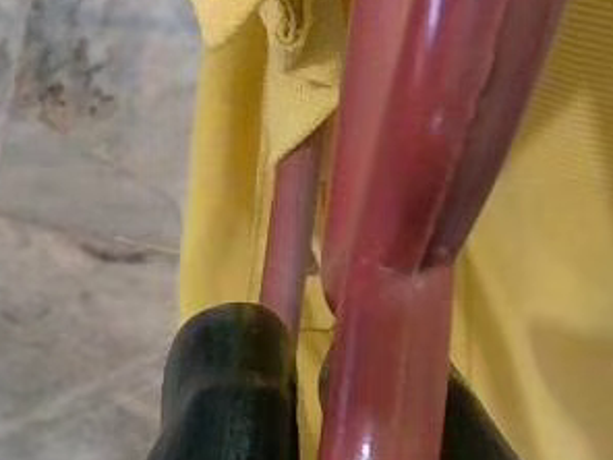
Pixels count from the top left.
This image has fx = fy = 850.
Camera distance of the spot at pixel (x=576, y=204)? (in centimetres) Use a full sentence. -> The spot at pixel (x=576, y=204) sits 12.2 centimetres from the camera.
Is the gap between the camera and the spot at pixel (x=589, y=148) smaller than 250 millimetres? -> yes
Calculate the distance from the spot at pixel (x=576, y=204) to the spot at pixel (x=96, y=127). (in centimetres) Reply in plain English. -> Straight-line distance, the spot at pixel (x=576, y=204) to the spot at pixel (x=96, y=127): 104.3 centimetres.
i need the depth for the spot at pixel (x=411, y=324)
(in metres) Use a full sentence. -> The spot at pixel (x=411, y=324) is at a depth of 0.059 metres.
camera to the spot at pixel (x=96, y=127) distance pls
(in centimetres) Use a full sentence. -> The spot at pixel (x=96, y=127) appears at a camera distance of 110.7 centimetres.
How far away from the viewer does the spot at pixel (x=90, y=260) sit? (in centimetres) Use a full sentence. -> The spot at pixel (x=90, y=260) lies at roughly 96.4 centimetres from the camera.
